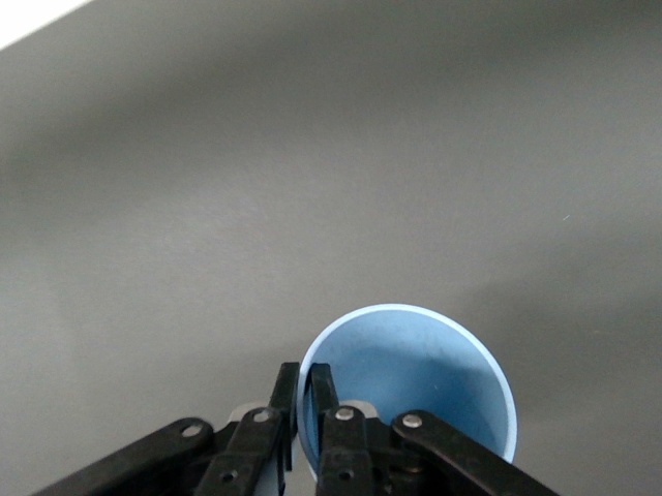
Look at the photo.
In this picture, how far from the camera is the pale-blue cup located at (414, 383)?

19.3 centimetres

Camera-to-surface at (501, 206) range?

30.5 centimetres

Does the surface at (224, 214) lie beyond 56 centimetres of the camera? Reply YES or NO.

NO

